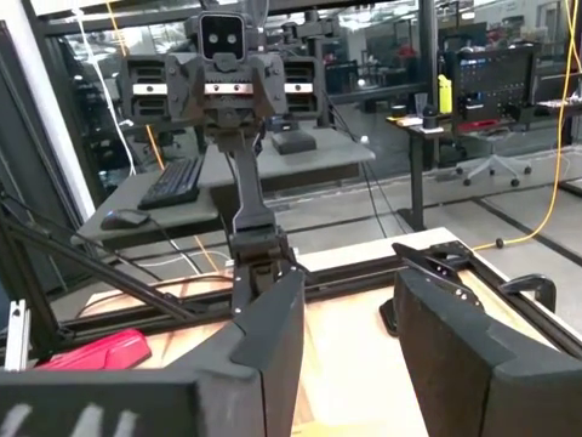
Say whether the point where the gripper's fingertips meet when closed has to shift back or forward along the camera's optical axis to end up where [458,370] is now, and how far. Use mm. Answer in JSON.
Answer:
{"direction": "back", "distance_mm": 42}

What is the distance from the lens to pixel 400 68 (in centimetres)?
356.3

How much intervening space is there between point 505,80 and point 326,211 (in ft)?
5.38

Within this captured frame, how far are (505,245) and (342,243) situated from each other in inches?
41.05

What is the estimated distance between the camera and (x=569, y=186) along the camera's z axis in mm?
3088

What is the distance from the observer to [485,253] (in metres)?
2.34

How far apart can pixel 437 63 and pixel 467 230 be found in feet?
5.55

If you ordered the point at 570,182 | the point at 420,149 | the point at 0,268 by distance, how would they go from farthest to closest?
1. the point at 570,182
2. the point at 420,149
3. the point at 0,268

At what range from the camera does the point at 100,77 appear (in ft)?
10.81

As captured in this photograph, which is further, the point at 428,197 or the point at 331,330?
the point at 428,197

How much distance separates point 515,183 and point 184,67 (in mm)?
3600

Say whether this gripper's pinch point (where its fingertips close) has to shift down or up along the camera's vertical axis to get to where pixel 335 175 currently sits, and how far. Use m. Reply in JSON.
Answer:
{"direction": "up", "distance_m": 0.129}

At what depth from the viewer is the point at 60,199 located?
117.54 inches

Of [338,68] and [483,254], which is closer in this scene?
[483,254]

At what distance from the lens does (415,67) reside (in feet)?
11.72

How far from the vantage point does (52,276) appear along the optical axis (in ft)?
8.29

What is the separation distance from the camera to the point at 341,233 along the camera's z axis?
286.7cm

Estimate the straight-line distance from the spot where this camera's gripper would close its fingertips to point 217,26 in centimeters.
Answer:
35.7

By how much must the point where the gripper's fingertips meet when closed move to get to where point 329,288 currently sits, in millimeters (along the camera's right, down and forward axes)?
(50, 103, 576)

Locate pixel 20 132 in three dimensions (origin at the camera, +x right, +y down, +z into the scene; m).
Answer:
(-1.807, -0.572, 2.726)

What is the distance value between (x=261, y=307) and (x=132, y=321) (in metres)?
0.67

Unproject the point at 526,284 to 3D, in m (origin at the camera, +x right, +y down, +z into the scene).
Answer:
(0.361, 0.101, 0.575)

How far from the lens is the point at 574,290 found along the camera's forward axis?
1.87 metres

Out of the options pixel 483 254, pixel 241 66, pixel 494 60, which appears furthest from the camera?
pixel 483 254

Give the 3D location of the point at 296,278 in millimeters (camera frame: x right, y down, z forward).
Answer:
(2, 15, 98)

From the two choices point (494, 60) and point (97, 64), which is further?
point (97, 64)

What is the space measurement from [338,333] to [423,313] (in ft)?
1.74
